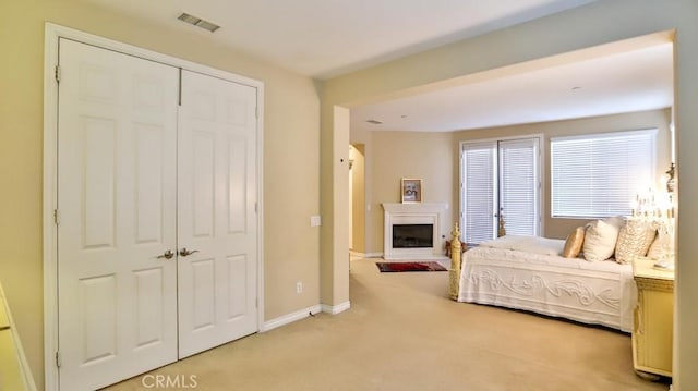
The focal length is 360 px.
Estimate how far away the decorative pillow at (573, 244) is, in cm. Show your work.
Opposite edges: (578, 226), (571, 258)
Physical size ≈ 37.0 cm
Apparent size = √((578 - 571)² + (258 - 226)²) = 33 px
Depth = focal length × physical size / apparent size = 360 × 37.0 / 33 = 403.6 cm
